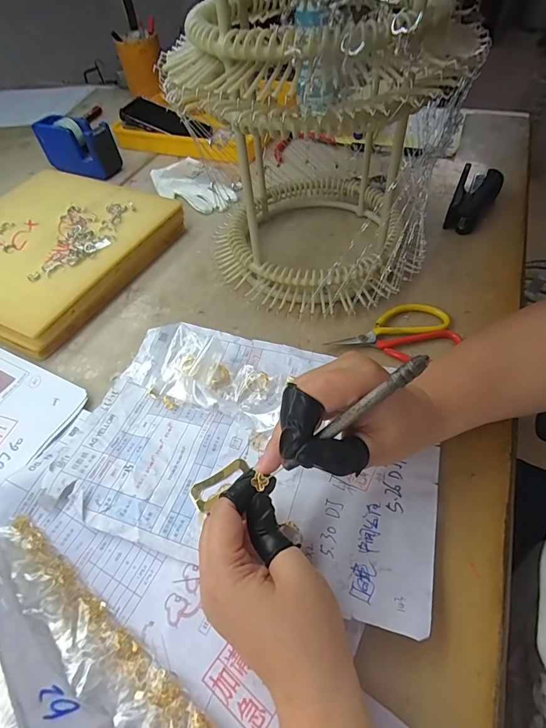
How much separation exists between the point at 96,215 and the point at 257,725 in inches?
20.49

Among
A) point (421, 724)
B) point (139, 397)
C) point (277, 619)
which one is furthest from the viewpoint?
point (139, 397)

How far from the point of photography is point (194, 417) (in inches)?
13.37

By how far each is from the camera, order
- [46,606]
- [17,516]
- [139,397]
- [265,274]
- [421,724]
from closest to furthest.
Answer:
[421,724] → [46,606] → [17,516] → [139,397] → [265,274]

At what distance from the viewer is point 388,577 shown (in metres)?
0.249

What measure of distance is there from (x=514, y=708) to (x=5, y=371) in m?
0.517

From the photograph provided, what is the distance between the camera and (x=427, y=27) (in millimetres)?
257

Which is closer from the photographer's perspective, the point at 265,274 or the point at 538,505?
the point at 265,274

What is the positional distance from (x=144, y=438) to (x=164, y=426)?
0.019 metres

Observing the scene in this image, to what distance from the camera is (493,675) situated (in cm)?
22.3

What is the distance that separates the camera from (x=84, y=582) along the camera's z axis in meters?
0.265

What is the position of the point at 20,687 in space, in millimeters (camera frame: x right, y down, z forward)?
(-130, 167, 197)

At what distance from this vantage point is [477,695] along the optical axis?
21.7cm

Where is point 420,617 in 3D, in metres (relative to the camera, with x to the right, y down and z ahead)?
(0.087, 0.151, 0.226)

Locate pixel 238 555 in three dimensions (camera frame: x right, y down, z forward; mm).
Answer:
(-18, 103, 206)

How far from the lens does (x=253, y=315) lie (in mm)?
411

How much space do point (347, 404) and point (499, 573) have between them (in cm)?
16.5

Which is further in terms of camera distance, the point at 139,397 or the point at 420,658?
the point at 139,397

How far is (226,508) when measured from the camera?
0.221 m

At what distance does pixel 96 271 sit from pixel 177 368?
0.169m

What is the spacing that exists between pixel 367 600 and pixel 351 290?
0.286 meters

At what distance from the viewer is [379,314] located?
15.77 inches

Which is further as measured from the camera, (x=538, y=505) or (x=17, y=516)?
(x=538, y=505)
